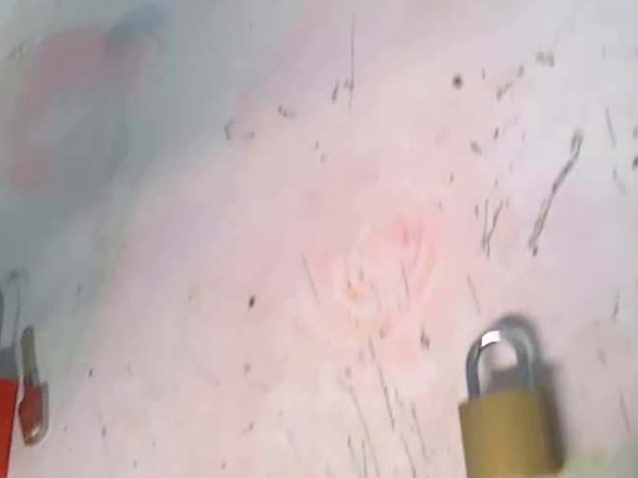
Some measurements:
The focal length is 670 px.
Q: From this vantage point, how far off is the surface at <260, 399>?
A: 0.219 m
Q: Given 0.09 m, is the surface at <468, 461> nearer the camera than that? (yes/no)
A: no
Q: the surface at <353, 187> vs the surface at <566, 24>, which is further away
A: the surface at <353, 187>
Q: For this image, is the surface at <345, 263> less than 0.3 m away from the camera? (yes/no)
A: yes
Q: How far is the surface at <476, 151> from me, looking through this camera?
A: 0.178 m
Q: If I drew a straight line from the surface at <345, 263> to the surface at <566, 24>, how long would it be?
A: 0.086 m
Q: What distance separates the surface at <428, 436> from the camera?
A: 0.168 m
